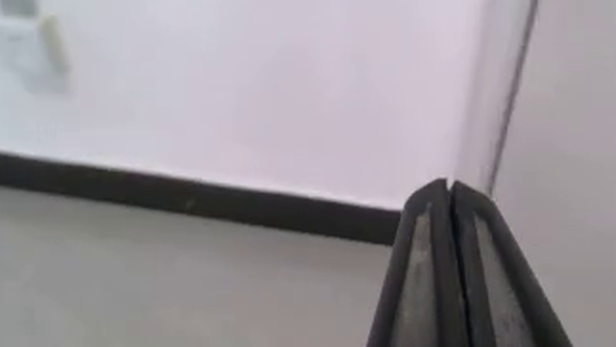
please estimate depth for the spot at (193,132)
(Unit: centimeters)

Approx. 76.9 centimeters

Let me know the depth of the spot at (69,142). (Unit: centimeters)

Approx. 82.4 centimeters

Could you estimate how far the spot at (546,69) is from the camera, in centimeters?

Approx. 36.9 centimeters

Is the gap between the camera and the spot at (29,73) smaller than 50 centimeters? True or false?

False

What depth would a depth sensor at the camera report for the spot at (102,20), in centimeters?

Approx. 71.0 centimeters

